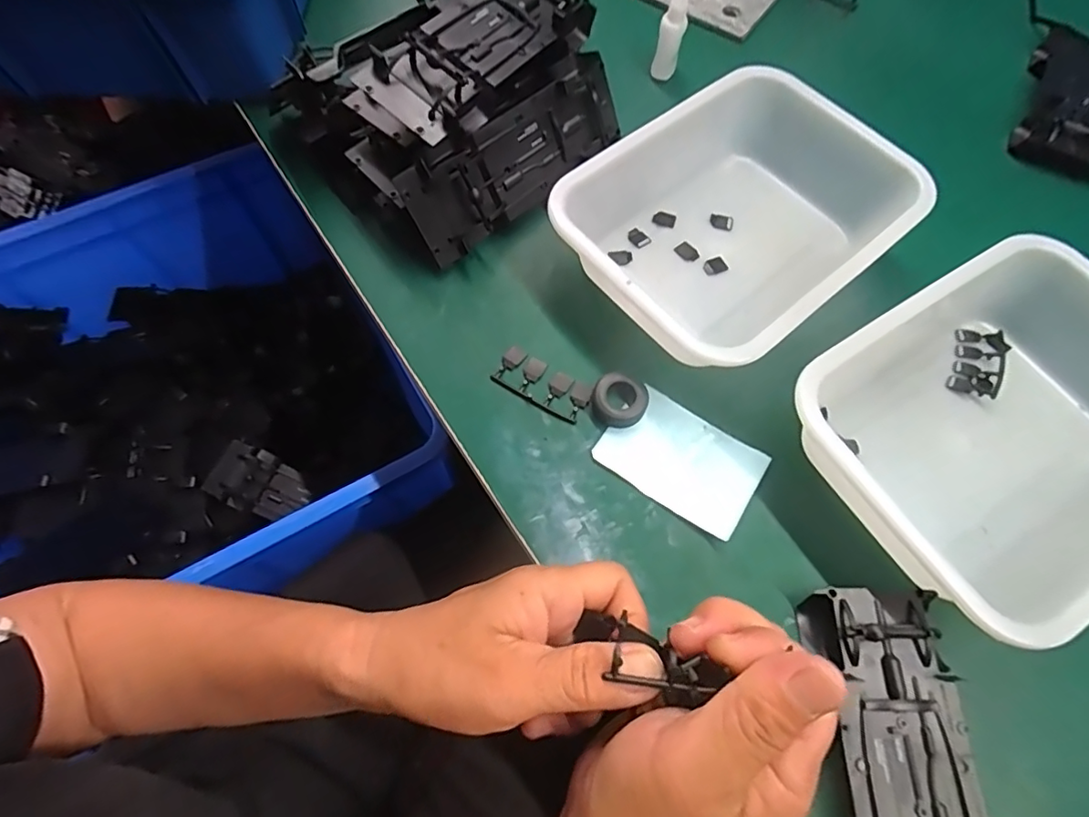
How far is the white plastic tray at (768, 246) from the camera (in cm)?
40.8
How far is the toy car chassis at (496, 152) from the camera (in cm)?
41.3
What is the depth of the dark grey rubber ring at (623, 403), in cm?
37.5
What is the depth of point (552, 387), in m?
0.384
